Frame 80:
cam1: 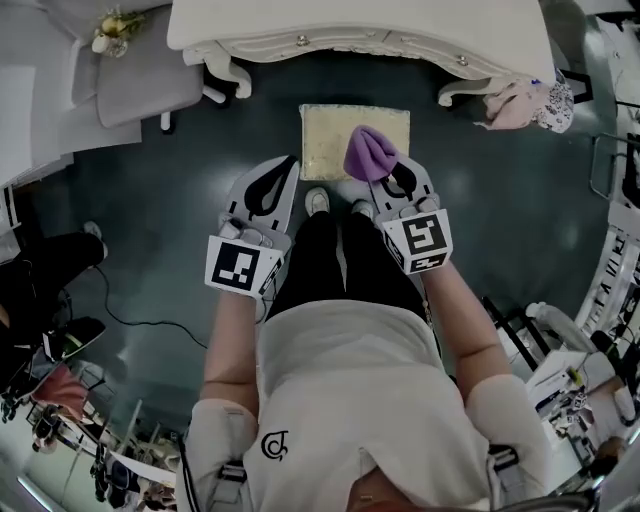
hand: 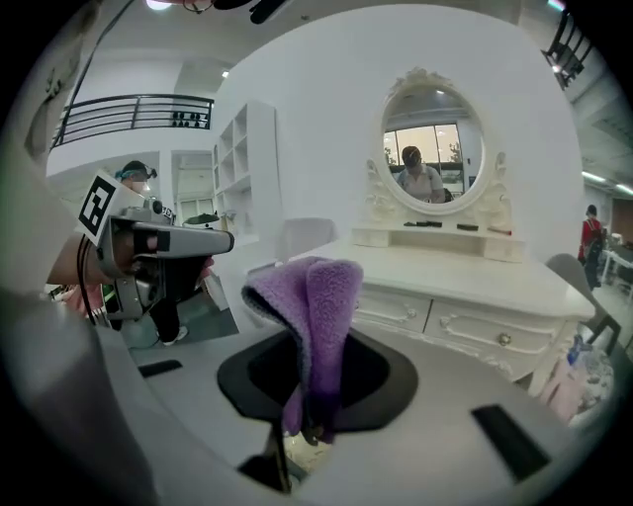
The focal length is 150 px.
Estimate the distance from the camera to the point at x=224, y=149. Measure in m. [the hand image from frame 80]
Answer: approximately 1.30 metres
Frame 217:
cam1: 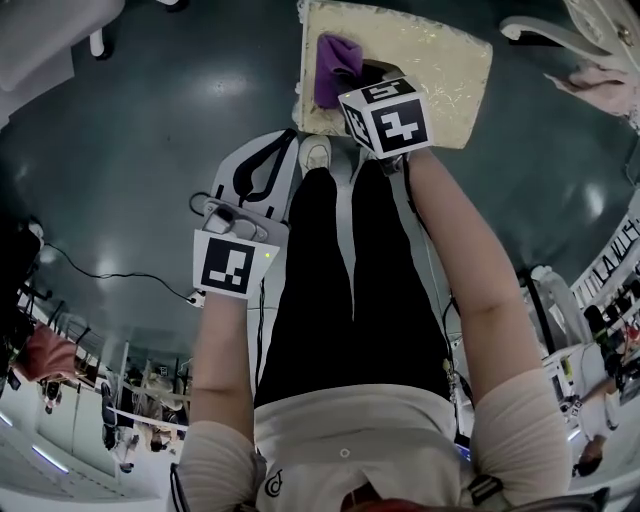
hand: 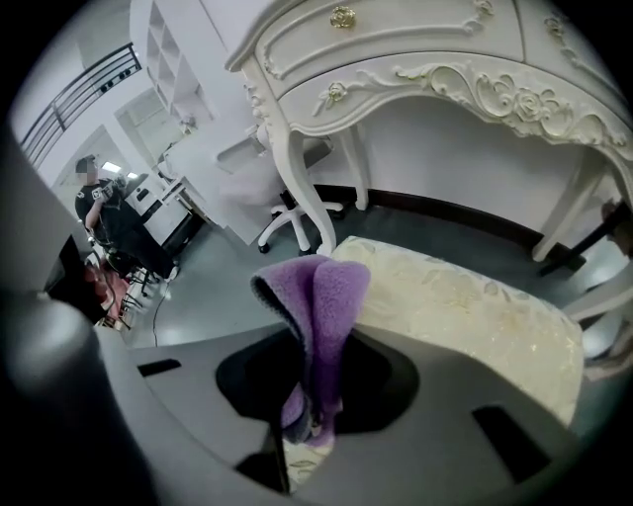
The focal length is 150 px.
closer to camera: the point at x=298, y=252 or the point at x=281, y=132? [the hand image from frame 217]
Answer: the point at x=281, y=132
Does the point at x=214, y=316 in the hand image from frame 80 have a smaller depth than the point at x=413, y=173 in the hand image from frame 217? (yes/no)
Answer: no
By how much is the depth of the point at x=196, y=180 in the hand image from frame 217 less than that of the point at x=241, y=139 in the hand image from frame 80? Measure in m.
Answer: 0.34 metres
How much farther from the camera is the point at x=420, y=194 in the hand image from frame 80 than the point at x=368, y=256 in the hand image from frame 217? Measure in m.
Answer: 0.42 metres
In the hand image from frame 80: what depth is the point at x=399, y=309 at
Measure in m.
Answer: approximately 0.35 metres
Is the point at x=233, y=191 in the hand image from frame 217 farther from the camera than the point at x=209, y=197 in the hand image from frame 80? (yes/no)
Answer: no
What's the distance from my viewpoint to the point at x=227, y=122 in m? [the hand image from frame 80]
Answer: approximately 1.53 metres
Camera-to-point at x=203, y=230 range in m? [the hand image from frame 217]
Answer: approximately 1.53 metres
